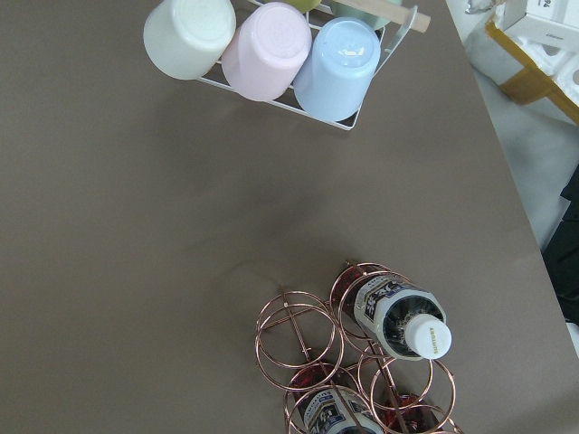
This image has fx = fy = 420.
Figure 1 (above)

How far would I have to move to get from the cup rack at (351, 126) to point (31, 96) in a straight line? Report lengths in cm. 37.9 cm
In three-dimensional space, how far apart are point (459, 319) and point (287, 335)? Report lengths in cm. 22.1 cm
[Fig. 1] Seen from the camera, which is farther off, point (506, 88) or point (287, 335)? point (506, 88)
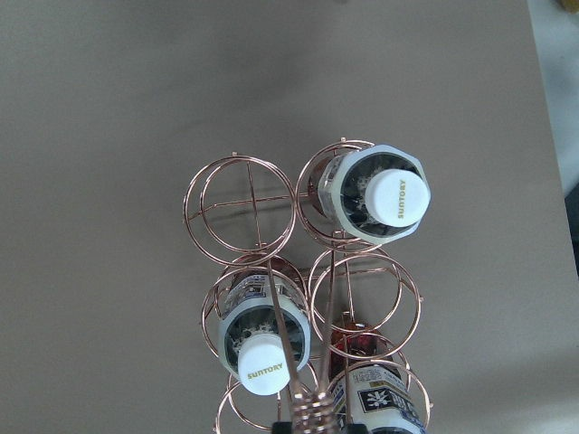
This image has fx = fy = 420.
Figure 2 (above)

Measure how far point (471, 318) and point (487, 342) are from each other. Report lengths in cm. 3.2 cm
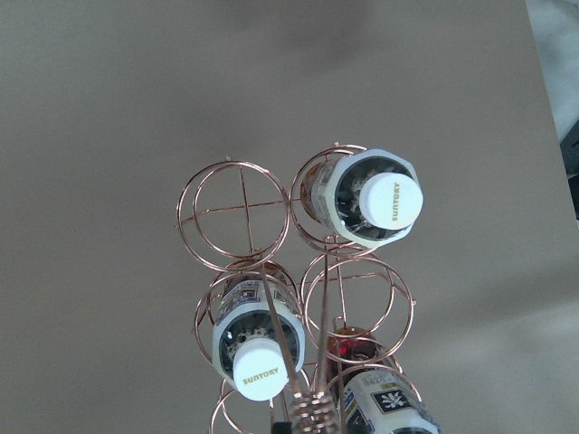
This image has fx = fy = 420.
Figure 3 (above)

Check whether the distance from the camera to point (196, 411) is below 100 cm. yes
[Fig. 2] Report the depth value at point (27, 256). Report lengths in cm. 45.4 cm
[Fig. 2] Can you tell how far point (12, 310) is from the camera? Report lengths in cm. 46.1 cm
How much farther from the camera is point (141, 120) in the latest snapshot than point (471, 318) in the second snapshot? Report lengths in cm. 8.9 cm
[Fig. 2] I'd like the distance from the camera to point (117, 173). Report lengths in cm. 44.2 cm
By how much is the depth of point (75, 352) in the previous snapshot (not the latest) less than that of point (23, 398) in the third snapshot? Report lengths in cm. 9.7 cm
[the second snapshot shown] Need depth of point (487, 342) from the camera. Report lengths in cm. 44.1 cm
